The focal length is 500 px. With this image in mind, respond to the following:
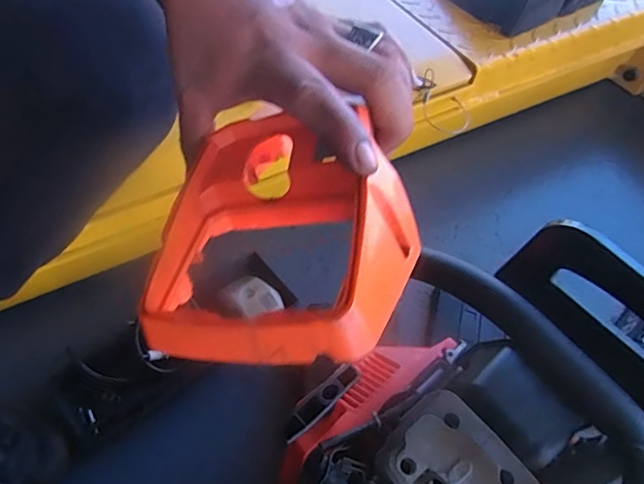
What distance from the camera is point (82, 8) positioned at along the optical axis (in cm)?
38.7

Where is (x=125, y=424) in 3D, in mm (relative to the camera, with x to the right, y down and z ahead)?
(-216, 199, 525)

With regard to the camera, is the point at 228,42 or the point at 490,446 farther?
the point at 490,446

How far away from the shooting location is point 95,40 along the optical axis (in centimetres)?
39.2

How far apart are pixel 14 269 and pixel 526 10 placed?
2.164 ft

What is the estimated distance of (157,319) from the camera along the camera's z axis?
8.74 inches

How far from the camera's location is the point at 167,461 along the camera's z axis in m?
0.503

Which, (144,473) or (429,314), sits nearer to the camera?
(144,473)

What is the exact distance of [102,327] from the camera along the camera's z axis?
1.938 feet

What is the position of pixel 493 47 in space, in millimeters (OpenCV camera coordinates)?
(212, -246, 674)

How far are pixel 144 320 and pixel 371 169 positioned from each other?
0.407ft

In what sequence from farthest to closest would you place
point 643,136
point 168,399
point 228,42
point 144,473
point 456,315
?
point 643,136 → point 456,315 → point 168,399 → point 144,473 → point 228,42

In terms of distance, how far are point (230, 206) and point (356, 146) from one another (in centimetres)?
9.0

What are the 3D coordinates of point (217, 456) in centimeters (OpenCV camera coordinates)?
(-11.1, 22.4, 51.4)

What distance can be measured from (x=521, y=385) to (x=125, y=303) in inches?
18.11

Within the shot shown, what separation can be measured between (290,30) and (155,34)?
0.702ft

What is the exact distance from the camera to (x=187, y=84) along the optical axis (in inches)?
10.45

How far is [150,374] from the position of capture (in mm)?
571

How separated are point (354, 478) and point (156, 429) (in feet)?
0.890

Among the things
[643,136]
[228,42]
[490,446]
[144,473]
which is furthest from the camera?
[643,136]

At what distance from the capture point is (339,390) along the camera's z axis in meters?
0.361

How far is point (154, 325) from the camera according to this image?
224 millimetres
